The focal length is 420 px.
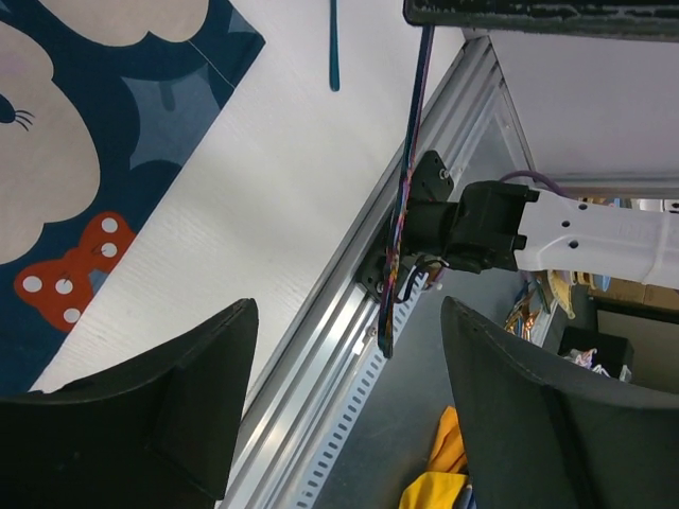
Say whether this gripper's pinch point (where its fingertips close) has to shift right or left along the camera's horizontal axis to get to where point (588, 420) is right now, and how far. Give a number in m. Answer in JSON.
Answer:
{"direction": "right", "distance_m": 0.033}

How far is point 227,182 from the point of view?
1.094 ft

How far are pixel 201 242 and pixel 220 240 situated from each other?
0.053ft

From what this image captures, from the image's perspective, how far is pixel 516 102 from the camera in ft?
2.144

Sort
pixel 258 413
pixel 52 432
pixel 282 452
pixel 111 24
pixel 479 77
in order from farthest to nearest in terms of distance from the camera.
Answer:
pixel 479 77 > pixel 282 452 > pixel 258 413 > pixel 111 24 > pixel 52 432

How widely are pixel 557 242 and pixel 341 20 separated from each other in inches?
11.28

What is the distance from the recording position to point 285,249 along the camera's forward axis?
38.4 cm

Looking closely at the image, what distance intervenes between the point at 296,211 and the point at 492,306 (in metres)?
0.454

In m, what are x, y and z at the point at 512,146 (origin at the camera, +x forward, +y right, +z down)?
(0.681, 0.278, -0.179)

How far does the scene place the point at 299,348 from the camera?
41.0 cm

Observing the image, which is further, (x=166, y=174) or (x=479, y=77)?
(x=479, y=77)

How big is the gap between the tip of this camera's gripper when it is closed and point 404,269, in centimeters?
35.2

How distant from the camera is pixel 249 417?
1.243 ft

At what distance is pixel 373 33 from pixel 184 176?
10.14 inches

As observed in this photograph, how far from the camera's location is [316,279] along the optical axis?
417 millimetres

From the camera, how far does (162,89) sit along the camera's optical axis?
288mm

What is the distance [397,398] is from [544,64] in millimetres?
507

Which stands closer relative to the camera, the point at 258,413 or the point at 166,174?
the point at 166,174

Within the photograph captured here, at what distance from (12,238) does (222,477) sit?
0.720 ft

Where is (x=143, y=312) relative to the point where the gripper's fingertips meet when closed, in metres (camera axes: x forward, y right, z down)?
(0.151, -0.148, 0.022)

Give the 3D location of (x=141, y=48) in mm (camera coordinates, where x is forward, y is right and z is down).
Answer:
(275, -136, -139)

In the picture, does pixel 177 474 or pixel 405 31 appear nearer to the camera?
pixel 177 474

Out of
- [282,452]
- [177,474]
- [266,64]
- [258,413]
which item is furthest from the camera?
[282,452]

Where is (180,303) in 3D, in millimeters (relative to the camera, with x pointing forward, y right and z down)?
(319, -127, 38)

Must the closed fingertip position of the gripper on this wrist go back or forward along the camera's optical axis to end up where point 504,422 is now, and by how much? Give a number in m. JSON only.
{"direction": "back", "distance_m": 0.062}

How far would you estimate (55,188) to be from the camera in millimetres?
251

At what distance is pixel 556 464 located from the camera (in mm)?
66
